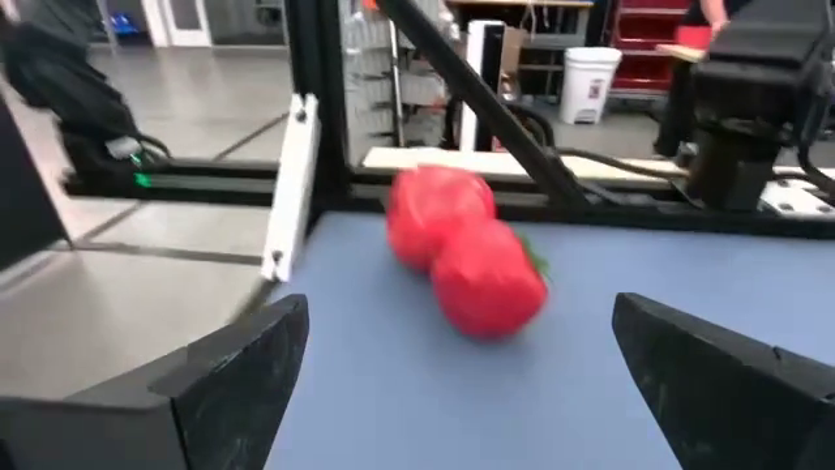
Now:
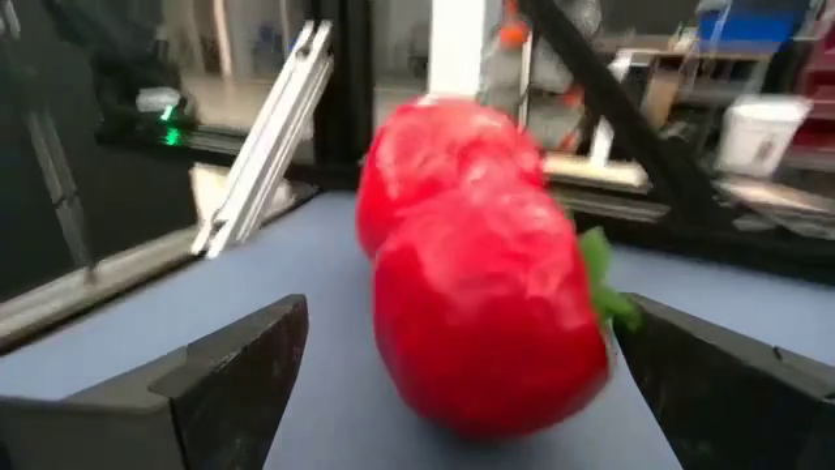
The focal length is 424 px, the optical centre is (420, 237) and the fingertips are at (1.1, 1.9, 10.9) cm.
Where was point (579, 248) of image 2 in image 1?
[524, 250]
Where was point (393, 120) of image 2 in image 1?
[407, 182]
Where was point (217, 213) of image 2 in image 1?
[271, 248]
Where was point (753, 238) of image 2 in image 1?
[594, 208]
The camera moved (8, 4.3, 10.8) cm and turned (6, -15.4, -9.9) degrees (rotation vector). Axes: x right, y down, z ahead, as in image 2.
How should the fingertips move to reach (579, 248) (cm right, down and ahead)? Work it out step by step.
In image 1: (524, 250)
Lens distortion: small
With the camera's turn undone = (524, 250) rotated by (-6, 15.4, 9.9) degrees = (650, 329)
Shift in y = 329 - 248 = 81 px
Pixels from centre = 329 - 237 = 92 px
Depth = (focal length × move down - pixels from centre × move ahead) / shift = (424 × 4.3 - 92 × 10.8) / 81 = (1823.2 - 993.6) / 81 = 829.6 / 81 = 10.2 cm
Right of the camera = (x - centre x) × depth / focal length = (579 - 420) × 10.2 / 424 = 3.8 cm
Down from the camera = (y - centre y) × depth / focal length = (248 - 237) × 10.2 / 424 = 0.3 cm
Offset = (right, down, depth) - fingertips = (3.8, 0.3, 10.2) - (1.1, 1.9, 10.9) = (2.7, -1.6, -0.7) cm
Would closing now pinch that exact spot? maybe
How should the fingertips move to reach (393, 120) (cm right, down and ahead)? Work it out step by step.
In image 1: (407, 182)
Lens distortion: small
With the camera's turn undone = (407, 182) rotated by (-6, 15.4, 9.9) degrees = (528, 234)
Shift in x = 528 - 393 = 135 px
Pixels from centre = 528 - 420 = 108 px
Depth = (focal length × move right - pixels from centre × move ahead) / shift = (424 × 8 - 108 × 10.8) / 135 = (3392 - 1166.4) / 135 = 2225.6 / 135 = 16.5 cm
Right of the camera = (x - centre x) × depth / focal length = (393 - 420) × 16.5 / 424 = -1.1 cm
Down from the camera = (y - centre y) × depth / focal length = (120 - 237) × 16.5 / 424 = -4.6 cm
Offset = (right, down, depth) - fingertips = (-1.1, -4.6, 16.5) - (1.1, 1.9, 10.9) = (-2.2, -6.5, 5.6) cm
Would closing now pinch that exact spot? no
